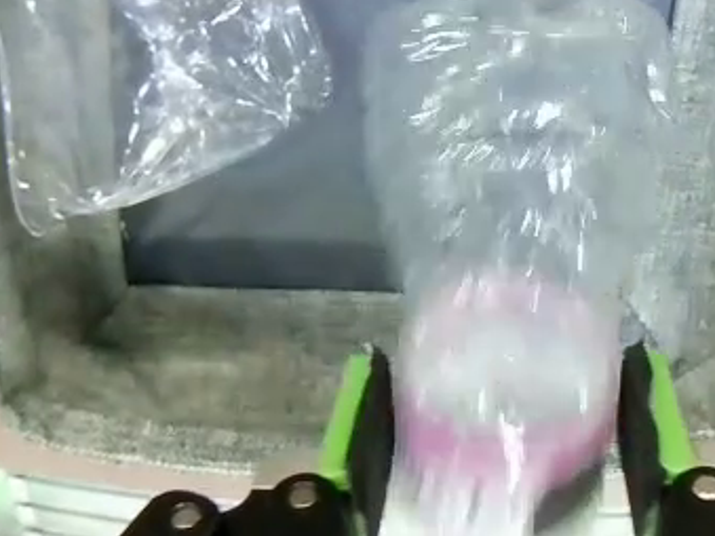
The surface at column 294, row 418 is less than 10 cm from camera, true?
A) Yes
B) No
-> B
What's the depth to the surface at column 112, row 197?
A) 22.8 cm
B) 35.5 cm
-> A
distance camera the surface at column 336, row 74
A) 13.8 cm
B) 27.0 cm
-> B
Tell me if the surface at column 363, row 323 is beyond 70 cm from the camera.
A) Yes
B) No
-> B
How long would a straight line from the surface at column 684, row 201 to the surface at column 372, row 330 be?
A) 2.9 cm
B) 13.5 cm
C) 29.2 cm
D) 6.2 cm
-> B
In this picture, how far from the camera is the surface at column 146, row 241?
A) 45.8 cm
B) 30.1 cm
-> B
